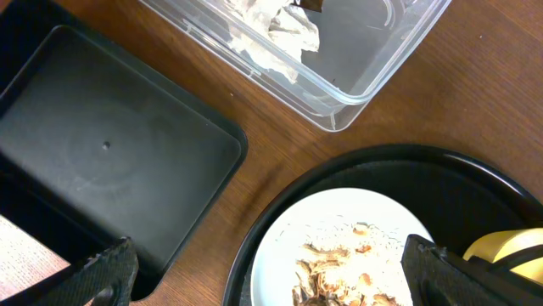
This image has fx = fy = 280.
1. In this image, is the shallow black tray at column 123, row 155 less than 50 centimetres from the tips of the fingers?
Yes
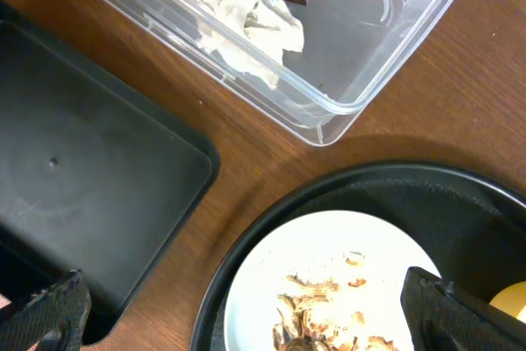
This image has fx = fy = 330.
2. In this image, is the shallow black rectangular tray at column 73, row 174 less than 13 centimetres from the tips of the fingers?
No
